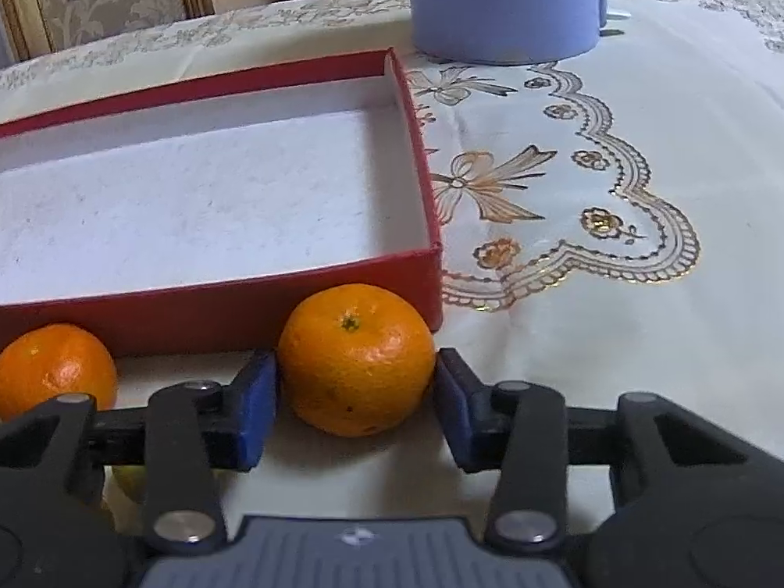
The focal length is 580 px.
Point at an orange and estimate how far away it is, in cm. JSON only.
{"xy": [357, 360], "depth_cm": 12.7}
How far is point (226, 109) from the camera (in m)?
0.341
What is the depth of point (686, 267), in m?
0.192
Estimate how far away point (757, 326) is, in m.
0.161
